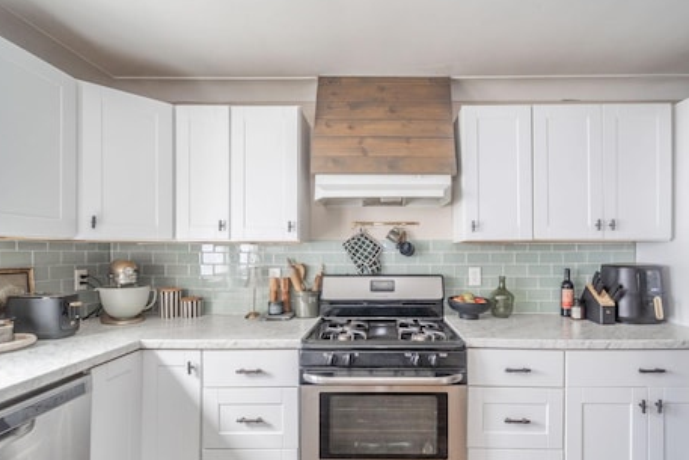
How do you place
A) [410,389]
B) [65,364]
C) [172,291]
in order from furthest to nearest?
1. [172,291]
2. [410,389]
3. [65,364]

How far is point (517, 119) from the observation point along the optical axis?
90.8 inches

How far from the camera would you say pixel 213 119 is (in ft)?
7.90

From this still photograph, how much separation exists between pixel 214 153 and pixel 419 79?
1286 mm

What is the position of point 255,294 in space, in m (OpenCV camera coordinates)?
(-0.57, 0.43, 2.61)

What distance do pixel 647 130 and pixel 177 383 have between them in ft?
9.45

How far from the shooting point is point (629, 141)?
226 centimetres

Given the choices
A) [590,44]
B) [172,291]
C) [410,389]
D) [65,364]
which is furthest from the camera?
[172,291]

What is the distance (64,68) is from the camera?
237 centimetres

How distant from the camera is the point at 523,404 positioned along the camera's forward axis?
1809mm

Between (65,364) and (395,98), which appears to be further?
(395,98)

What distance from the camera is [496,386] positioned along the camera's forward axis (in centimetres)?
182

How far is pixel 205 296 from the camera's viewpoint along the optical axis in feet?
8.74

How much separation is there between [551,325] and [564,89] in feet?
4.91

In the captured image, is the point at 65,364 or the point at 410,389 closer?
the point at 65,364

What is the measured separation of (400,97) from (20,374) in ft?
7.07

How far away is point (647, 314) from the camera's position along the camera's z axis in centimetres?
212

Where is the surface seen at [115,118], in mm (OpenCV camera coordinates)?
(-1187, -570, 2199)

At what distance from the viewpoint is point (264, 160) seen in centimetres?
237

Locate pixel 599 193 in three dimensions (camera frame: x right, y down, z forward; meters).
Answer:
(1.47, -0.20, 2.25)

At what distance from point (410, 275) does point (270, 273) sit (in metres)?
0.92

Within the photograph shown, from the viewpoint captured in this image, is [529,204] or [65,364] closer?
[65,364]

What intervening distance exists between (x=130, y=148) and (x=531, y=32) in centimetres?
217
